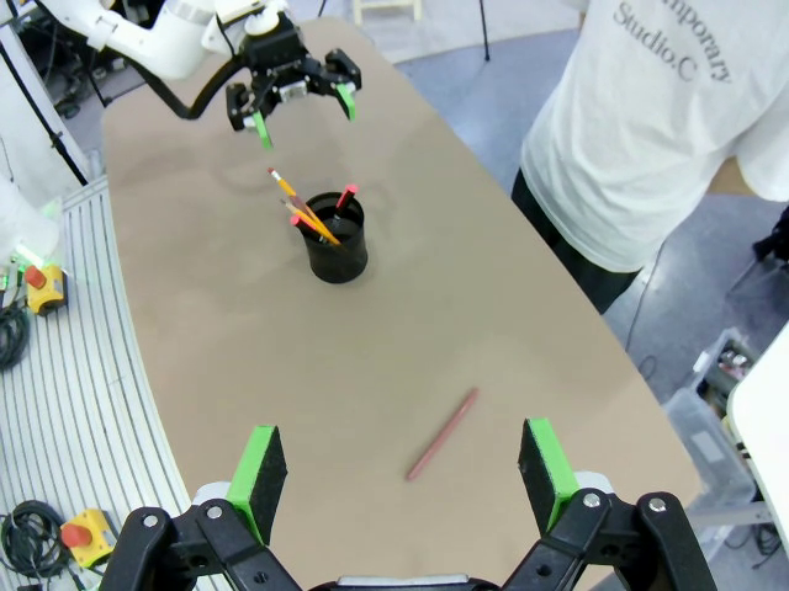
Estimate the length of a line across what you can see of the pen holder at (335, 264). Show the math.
True size ≈ 12.0 cm
Edge pixels: (329, 192), (337, 282)
Size in pixels = √((337 - 329)² + (282 - 192)²) = 90 px
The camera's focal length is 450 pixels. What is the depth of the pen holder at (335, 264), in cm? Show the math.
Depth = focal length · true size / size in pixels = 450 · 12.0 / 90 = 60.0 cm
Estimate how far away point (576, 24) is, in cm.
259.0
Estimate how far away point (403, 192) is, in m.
0.677
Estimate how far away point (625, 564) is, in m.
0.084
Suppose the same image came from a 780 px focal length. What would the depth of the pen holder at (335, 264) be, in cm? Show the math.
Depth = focal length · true size / size in pixels = 780 · 12.0 / 90 = 104.0 cm
